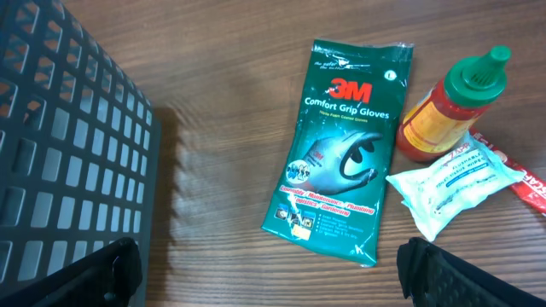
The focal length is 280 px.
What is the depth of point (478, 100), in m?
0.21
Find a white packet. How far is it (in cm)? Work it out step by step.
Position in the image: (444, 188)
Endpoints: (409, 208), (492, 152)
Size in the image = sqrt((492 - 409)^2 + (208 - 152)^2) = 100 px
Real size: about 11.0 cm
Depth = focal length * real size / size in the image = 280 * 11.0 / 100 = 30.8 cm
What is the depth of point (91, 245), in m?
0.26
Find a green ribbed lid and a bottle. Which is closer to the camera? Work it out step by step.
Green ribbed lid: at (474, 82), depth: about 21.2 cm
Bottle: at (437, 123), depth: about 26.0 cm
Comparison: 21.2 < 26.0
Closer to the camera: green ribbed lid
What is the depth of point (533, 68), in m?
0.36
